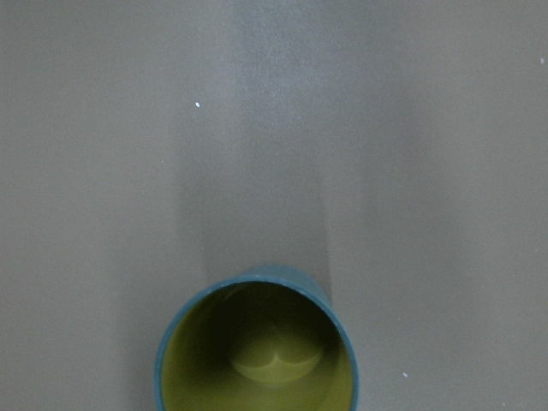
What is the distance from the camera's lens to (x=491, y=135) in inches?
9.97

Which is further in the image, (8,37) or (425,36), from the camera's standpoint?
(8,37)

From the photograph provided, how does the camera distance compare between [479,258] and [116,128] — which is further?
[116,128]

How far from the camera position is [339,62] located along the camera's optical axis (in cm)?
26.3

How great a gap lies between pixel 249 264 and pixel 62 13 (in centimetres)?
22.1

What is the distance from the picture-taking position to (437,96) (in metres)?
0.257

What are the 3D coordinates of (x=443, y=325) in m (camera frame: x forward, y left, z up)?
(0.247, -0.106, -0.076)

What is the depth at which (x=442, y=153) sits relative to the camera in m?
0.255

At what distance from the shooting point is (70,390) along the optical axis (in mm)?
259

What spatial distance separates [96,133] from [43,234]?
0.254ft

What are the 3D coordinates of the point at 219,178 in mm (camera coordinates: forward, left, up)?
(263, 37, 17)

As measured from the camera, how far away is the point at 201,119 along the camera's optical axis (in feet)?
0.874

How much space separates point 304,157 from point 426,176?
7.9 cm

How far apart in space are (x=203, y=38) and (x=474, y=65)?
0.181 metres

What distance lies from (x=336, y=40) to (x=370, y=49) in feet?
0.077

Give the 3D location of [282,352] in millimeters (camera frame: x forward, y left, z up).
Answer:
(251, -4, -94)

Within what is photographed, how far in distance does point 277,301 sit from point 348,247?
0.057m

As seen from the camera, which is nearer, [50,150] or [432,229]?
[432,229]

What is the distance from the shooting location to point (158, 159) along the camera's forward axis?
0.266m

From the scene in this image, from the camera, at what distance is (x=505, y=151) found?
25.2 cm

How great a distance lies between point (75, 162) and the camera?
0.270 meters
